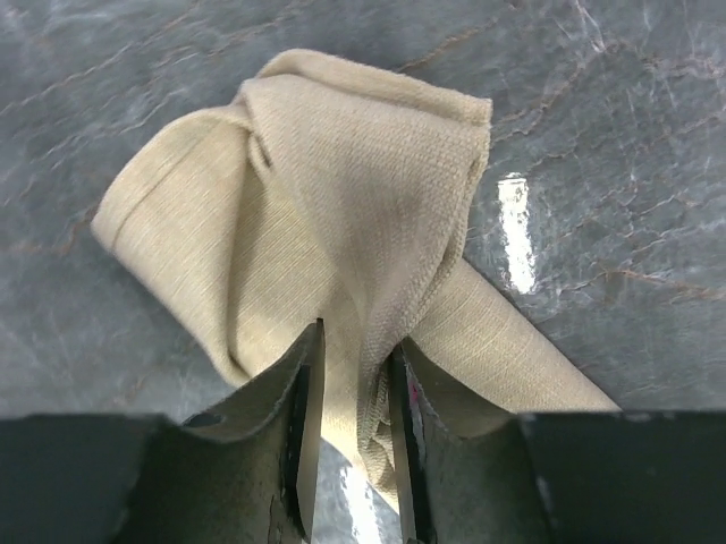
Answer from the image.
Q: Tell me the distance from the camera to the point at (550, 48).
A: The depth is 13.4 cm.
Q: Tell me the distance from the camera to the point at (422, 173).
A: The depth is 12.0 cm.
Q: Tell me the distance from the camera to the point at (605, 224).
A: The depth is 14.8 cm.
